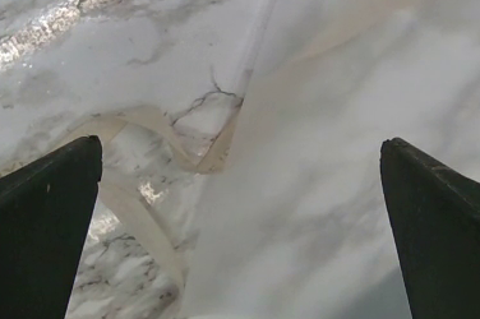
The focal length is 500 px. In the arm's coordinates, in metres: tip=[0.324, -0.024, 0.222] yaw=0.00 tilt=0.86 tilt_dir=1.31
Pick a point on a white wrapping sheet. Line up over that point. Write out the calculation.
White wrapping sheet: pixel (470, 10)
Where the gripper would land: (167, 97)
Error right in the image ≈ 0.247 m
Error up in the image ≈ 0.066 m
Image right, in the arm's axes = (cos(yaw), sin(yaw)) = (cos(0.00), sin(0.00)) = (1.000, 0.000)
Image up, in the arm's axes = (-sin(yaw), cos(yaw)) = (0.000, 1.000)
Move = error right * image right + error up * image up = 0.247 * (1.000, 0.000) + 0.066 * (0.000, 1.000) = (0.247, 0.066) m
Target = tip + move = (0.324, -0.024) + (0.247, 0.066) = (0.571, 0.042) m
Length of the move = sqrt(0.247^2 + 0.066^2) = 0.256 m
Already lined up (within 0.02 m)? 0.256 >= 0.02, so no
